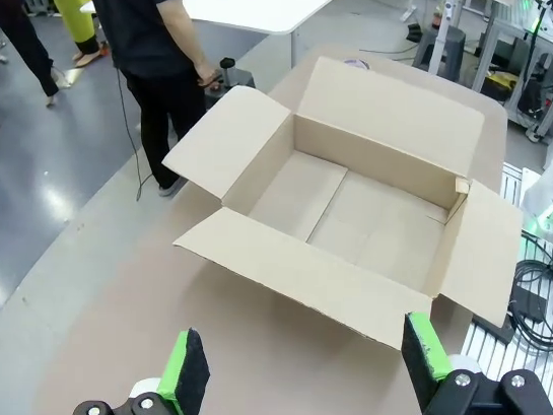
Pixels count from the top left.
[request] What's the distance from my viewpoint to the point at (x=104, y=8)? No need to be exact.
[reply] 97 centimetres
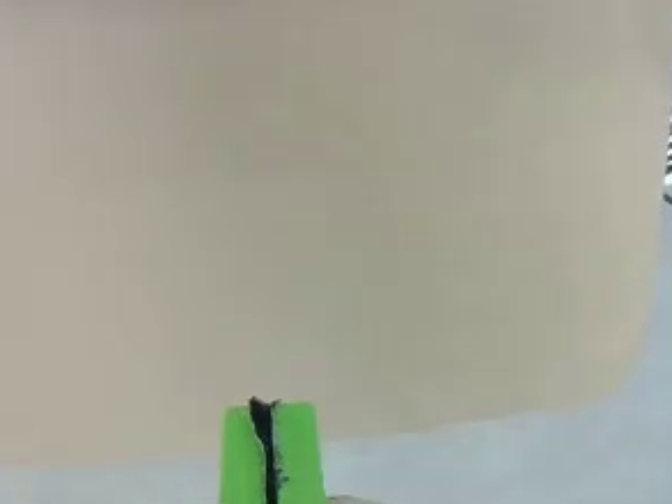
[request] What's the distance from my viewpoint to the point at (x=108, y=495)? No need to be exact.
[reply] 170 centimetres
